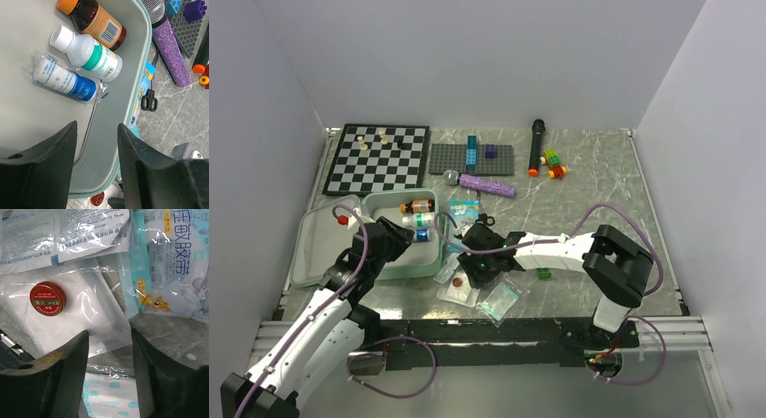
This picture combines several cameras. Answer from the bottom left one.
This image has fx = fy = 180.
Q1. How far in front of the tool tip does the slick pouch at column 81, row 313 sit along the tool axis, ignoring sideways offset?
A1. 0.3 inches

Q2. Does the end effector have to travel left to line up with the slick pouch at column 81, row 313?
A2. yes

